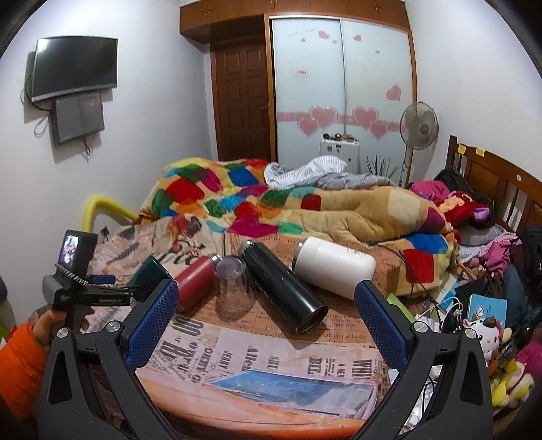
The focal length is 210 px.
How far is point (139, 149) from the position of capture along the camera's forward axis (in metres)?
1.465

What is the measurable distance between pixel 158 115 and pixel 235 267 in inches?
77.02

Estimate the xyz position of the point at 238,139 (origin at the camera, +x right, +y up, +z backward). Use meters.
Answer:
(-0.346, 1.159, -2.721)

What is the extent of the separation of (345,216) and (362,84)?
174.9 centimetres

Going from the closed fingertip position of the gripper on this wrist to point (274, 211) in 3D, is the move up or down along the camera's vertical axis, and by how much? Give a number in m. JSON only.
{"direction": "up", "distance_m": 0.085}

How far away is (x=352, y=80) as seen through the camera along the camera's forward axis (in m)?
1.554

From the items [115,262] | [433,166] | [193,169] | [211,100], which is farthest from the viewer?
[211,100]

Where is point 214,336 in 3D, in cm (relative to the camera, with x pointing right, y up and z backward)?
(-7.9, -18.3, -29.7)

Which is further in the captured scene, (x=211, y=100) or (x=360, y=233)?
(x=211, y=100)

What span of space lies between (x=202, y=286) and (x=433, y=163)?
2015mm

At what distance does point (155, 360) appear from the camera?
0.251m

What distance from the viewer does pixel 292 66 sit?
1.624 m

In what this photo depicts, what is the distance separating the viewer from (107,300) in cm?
21.5

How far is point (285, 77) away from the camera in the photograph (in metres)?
1.704

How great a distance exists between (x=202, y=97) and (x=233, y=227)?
2.491m

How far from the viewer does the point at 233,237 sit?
25.65 inches

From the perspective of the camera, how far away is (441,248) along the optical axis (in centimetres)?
49.5

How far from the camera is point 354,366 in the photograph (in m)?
0.231

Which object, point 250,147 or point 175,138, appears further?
point 250,147

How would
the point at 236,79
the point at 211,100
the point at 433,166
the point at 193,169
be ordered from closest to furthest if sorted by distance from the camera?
1. the point at 193,169
2. the point at 433,166
3. the point at 236,79
4. the point at 211,100

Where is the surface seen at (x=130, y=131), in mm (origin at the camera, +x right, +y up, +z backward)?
(-1078, 745, -1323)

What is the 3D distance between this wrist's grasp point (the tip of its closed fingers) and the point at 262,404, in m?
0.215

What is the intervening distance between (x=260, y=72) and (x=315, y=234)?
2.492 m

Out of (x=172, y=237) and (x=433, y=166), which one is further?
(x=433, y=166)

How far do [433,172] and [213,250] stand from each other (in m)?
1.894

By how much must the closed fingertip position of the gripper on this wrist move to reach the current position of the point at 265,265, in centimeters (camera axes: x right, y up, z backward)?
(0.1, -3.4, -22.0)

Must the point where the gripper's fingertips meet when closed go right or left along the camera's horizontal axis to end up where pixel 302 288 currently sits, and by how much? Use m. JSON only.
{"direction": "right", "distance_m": 0.056}
